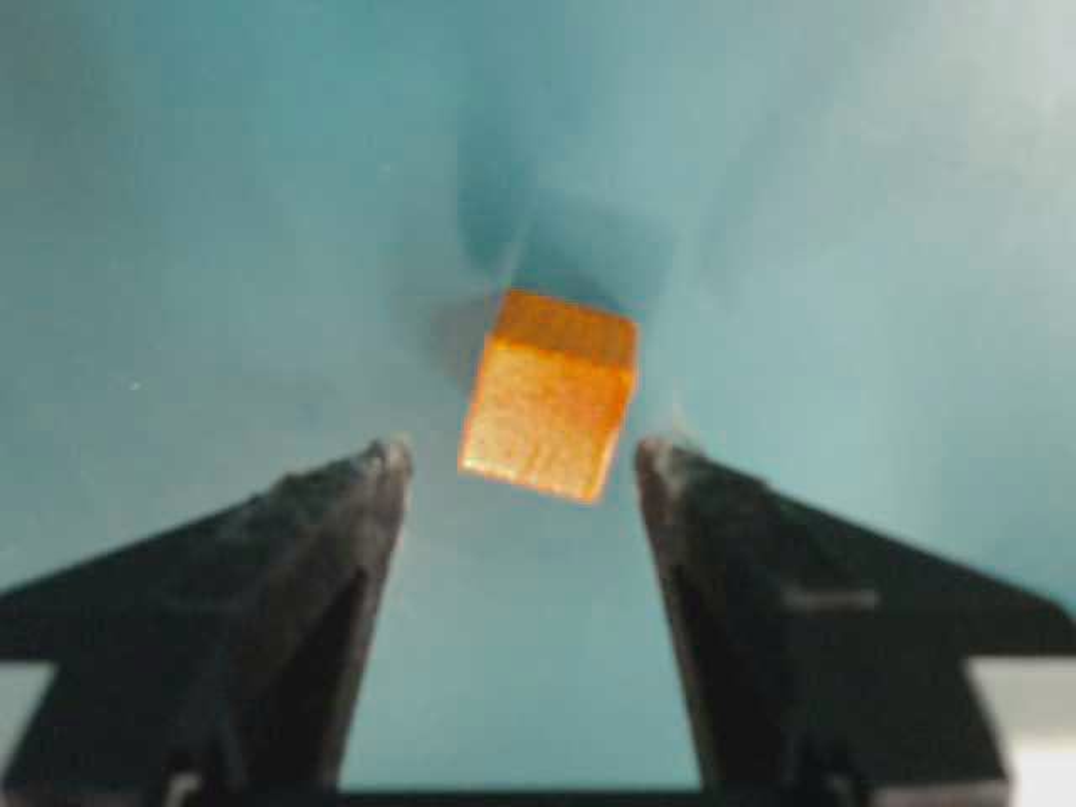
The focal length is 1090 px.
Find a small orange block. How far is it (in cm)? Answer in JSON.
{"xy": [548, 395], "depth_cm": 18.0}
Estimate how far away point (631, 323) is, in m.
0.196
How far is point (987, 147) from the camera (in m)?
0.178
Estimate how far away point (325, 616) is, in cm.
12.7
